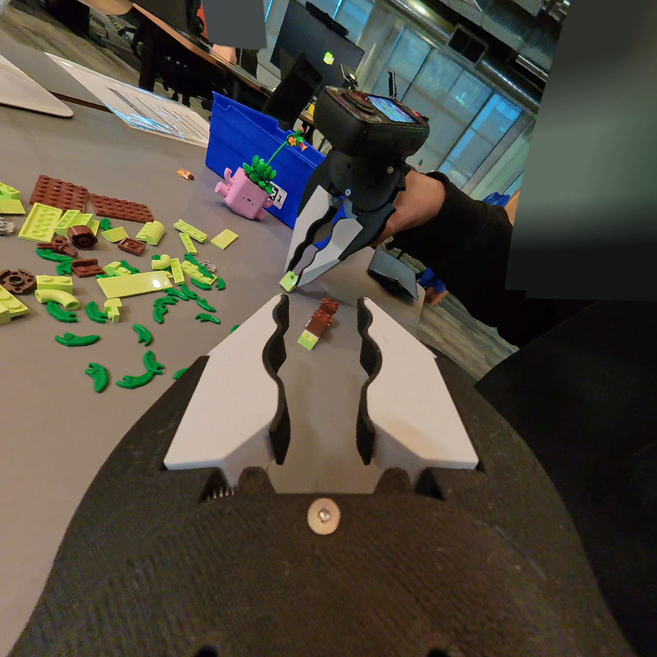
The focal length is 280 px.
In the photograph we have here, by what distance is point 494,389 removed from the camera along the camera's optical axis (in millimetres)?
269

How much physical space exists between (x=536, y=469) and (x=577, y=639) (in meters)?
0.029

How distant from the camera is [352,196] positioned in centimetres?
26.4

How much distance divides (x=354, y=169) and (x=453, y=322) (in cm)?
300.8

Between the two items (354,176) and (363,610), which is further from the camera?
(354,176)

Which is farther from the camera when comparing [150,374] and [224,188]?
[224,188]

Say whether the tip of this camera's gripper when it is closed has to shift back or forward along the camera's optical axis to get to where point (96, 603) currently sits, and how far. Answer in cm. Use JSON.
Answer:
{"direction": "back", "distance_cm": 11.2}

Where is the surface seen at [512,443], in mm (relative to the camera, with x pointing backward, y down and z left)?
(-67, 28, -45)

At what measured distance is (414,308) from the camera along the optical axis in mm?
523

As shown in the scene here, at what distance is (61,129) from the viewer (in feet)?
1.039

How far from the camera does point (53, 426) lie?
0.433 feet

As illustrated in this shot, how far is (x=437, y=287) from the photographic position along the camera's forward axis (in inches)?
84.43

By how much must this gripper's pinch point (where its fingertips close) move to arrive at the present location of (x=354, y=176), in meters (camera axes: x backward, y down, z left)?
(-0.106, -0.129, -0.025)

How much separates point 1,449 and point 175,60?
2801 millimetres

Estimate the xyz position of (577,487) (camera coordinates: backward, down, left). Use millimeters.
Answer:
(-163, 94, -147)

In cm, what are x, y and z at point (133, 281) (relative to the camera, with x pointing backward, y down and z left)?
(-21.1, -3.6, 14.9)

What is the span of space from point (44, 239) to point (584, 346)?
42.9cm

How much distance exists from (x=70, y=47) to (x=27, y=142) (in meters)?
4.018

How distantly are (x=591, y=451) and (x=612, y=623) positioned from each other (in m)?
0.181

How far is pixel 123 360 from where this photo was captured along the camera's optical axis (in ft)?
0.562

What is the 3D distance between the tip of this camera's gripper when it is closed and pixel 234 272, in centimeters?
18.4

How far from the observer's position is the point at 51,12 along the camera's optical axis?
9.935 feet

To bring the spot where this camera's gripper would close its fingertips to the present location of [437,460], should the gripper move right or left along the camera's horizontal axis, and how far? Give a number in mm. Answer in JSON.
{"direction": "right", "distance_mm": 25}

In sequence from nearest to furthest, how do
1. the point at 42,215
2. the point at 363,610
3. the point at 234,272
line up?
the point at 363,610, the point at 42,215, the point at 234,272

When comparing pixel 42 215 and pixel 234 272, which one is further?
pixel 234 272

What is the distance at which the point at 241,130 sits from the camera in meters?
0.421

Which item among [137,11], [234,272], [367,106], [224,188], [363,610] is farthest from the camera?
[137,11]
